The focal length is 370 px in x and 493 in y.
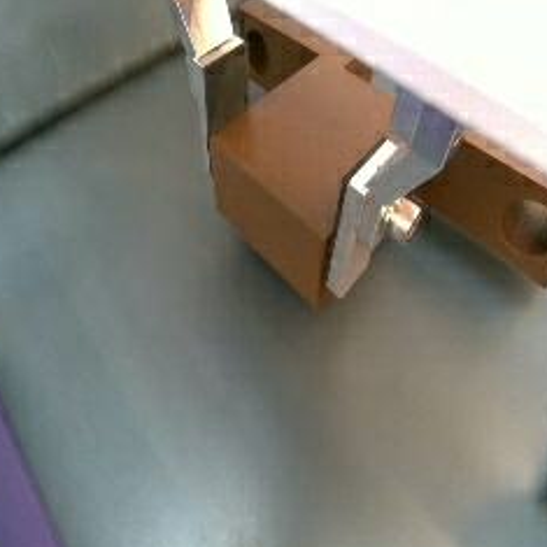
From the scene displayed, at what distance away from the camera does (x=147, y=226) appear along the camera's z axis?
181mm

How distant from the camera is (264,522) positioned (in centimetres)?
11.8

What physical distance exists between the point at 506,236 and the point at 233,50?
134 mm

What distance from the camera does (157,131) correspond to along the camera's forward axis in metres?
0.219

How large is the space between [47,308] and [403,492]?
0.155 meters

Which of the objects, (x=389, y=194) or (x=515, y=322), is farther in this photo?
(x=515, y=322)

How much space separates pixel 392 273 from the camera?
16.8cm

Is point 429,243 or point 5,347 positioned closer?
point 5,347

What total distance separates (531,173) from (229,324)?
13.2 cm

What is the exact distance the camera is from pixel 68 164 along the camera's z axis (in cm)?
20.5

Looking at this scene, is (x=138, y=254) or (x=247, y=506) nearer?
(x=247, y=506)

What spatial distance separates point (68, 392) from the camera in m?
0.138

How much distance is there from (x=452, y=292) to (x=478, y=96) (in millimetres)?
114

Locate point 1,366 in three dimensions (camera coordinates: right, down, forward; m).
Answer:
(-0.112, 0.029, 0.143)

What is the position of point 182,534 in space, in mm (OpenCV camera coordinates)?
(-30, 64, 115)

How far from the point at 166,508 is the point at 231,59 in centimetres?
13.2

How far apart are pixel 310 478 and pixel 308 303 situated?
5.6 cm

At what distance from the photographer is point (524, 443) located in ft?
0.434

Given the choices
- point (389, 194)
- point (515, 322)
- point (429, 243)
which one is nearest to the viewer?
point (389, 194)

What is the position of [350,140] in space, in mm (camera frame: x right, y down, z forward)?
(33, -43, 161)

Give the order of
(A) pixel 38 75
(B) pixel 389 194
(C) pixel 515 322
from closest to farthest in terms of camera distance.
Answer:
(B) pixel 389 194 < (C) pixel 515 322 < (A) pixel 38 75

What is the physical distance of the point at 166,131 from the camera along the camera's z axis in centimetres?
21.9

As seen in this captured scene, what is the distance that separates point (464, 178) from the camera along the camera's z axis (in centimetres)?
16.8
